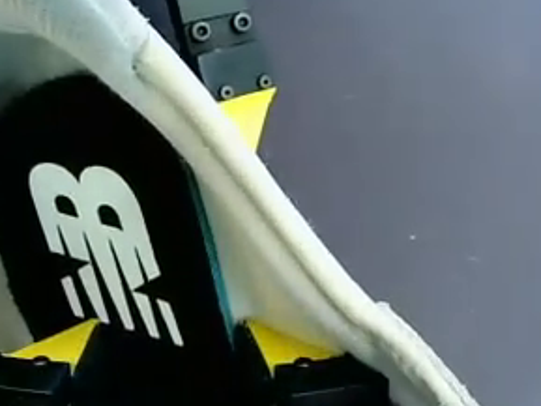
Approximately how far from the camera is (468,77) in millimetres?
188

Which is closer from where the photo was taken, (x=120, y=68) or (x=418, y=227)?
(x=120, y=68)

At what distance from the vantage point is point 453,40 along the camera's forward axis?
0.19 meters

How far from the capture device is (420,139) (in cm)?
17.4

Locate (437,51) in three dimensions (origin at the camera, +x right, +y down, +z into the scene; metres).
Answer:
(0.091, -0.074, 0.183)

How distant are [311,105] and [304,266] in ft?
0.32

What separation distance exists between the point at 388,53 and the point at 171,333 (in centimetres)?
15.3

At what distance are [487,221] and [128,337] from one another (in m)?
0.17

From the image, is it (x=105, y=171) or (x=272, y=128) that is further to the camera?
(x=272, y=128)

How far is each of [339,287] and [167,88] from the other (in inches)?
2.10

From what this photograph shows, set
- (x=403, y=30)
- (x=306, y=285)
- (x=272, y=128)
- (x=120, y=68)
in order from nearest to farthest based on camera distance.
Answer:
(x=120, y=68)
(x=306, y=285)
(x=272, y=128)
(x=403, y=30)

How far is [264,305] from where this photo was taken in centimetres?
9.7

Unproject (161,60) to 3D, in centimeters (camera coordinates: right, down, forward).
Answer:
(-1.7, -2.3, 5.8)

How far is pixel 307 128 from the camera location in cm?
15.9

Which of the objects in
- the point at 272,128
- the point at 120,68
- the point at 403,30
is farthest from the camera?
the point at 403,30

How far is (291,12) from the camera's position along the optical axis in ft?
0.53

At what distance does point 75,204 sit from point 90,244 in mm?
11

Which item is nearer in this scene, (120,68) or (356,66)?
(120,68)

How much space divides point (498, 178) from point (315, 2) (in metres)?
0.13

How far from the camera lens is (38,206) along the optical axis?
9.3 cm

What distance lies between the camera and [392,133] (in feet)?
0.56

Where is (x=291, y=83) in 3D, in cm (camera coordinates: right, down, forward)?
(1.0, -4.9, 15.9)

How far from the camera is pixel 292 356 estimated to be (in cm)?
8.8
